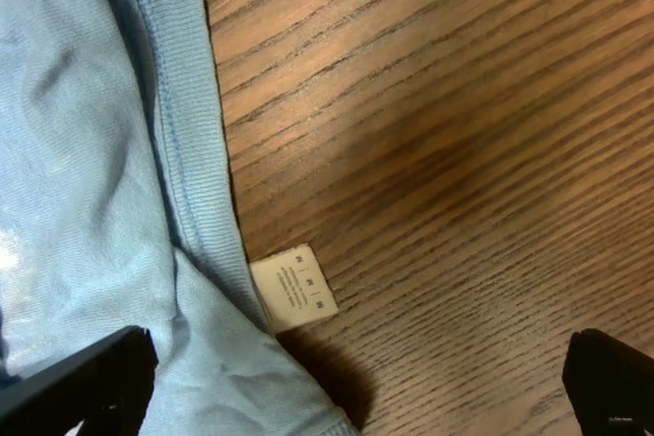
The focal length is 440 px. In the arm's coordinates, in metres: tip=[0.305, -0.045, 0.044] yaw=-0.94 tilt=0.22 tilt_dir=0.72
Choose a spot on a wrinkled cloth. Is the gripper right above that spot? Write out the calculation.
Wrinkled cloth: pixel (83, 233)
Going straight down, the gripper lands at: (363, 261)
Error right in the picture ≈ -0.084 m
Error up in the picture ≈ 0.012 m
Picture right, in the arm's axes = (cos(yaw), sin(yaw)) = (cos(-0.94), sin(-0.94)) = (0.590, -0.808)
Picture up, in the arm's axes = (-sin(yaw), cos(yaw)) = (0.808, 0.590)
Move = error right · picture right + error up · picture up = -0.084 · (0.590, -0.808) + 0.012 · (0.808, 0.590) = (-0.040, 0.075) m
Goal = tip + move = (0.305, -0.045) + (-0.040, 0.075) = (0.265, 0.030) m
Length of the move = √((-0.040)² + 0.075²) = 0.085 m
Lined up (within 0.02 m)? 0.085 ≥ 0.02, so no
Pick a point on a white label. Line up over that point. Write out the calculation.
White label: pixel (296, 293)
Going straight down, the gripper lands at: (363, 261)
Error right in the picture ≈ -0.022 m
Error up in the picture ≈ -0.012 m
Picture right, in the arm's axes = (cos(yaw), sin(yaw)) = (cos(-0.94), sin(-0.94)) = (0.590, -0.808)
Picture up, in the arm's axes = (-sin(yaw), cos(yaw)) = (0.808, 0.590)
Move = error right · picture right + error up · picture up = -0.022 · (0.590, -0.808) + (-0.012) · (0.808, 0.590) = (-0.023, 0.011) m
Goal = tip + move = (0.305, -0.045) + (-0.023, 0.011) = (0.282, -0.034) m
Length of the move = √((-0.023)² + 0.011²) = 0.025 m
Lined up to begin with (within 0.02 m)? 0.025 ≥ 0.02, so no
